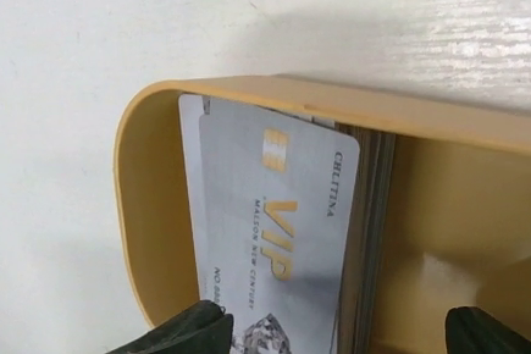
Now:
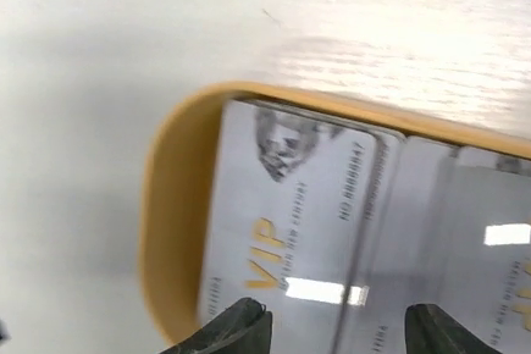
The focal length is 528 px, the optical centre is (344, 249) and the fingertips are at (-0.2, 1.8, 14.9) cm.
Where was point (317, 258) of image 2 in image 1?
[304, 268]
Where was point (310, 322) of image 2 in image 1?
[307, 342]
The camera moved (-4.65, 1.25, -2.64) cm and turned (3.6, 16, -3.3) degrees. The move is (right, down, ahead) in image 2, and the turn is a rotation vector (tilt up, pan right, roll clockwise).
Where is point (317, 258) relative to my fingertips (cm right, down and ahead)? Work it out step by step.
Same point in image 1: (304, 268)
Lens distortion: small
With the camera's turn undone = (304, 268) rotated by (-3.6, -16, 3.3) degrees = (146, 297)
Parallax in x = 146 − 317 = -171 px
Pixels from centre = 146 − 344 = -198 px
Depth = (focal length × move right − pixels from centre × move ahead) ÷ parallax = (528 × (-4.65) − (-198) × (-2.64)) ÷ (-171) = (-2455.2 − 522.72) ÷ (-171) = -2977.92 ÷ (-171) = 17.4 cm
Right of the camera = (x − centre x) × depth ÷ focal length = (317 − 344) × 17.4 ÷ 528 = -0.9 cm
Down from the camera = (y − centre y) × depth ÷ focal length = (258 − 249) × 17.4 ÷ 528 = 0.3 cm
Offset = (right, down, depth) − fingertips = (-0.9, 0.3, 17.4) − (-0.2, 1.8, 14.9) = (-0.7, -1.5, 2.5) cm
Between the fingers? no
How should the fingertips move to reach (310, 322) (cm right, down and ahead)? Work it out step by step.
Same point in image 1: (307, 342)
Lens distortion: small
With the camera's turn undone = (307, 342) rotated by (-3.6, -16, 3.3) degrees = (143, 377)
Parallax in x = 143 − 310 = -167 px
Pixels from centre = 143 − 344 = -201 px
Depth = (focal length × move right − pixels from centre × move ahead) ÷ parallax = (528 × (-4.65) − (-201) × (-2.64)) ÷ (-167) = (-2455.2 − 530.64) ÷ (-167) = -2985.84 ÷ (-167) = 17.9 cm
Right of the camera = (x − centre x) × depth ÷ focal length = (310 − 344) × 17.9 ÷ 528 = -1.2 cm
Down from the camera = (y − centre y) × depth ÷ focal length = (322 − 249) × 17.9 ÷ 528 = 2.5 cm
Offset = (right, down, depth) − fingertips = (-1.2, 2.5, 17.9) − (-0.2, 1.8, 14.9) = (-1.0, 0.7, 3.0) cm
Between the fingers? no
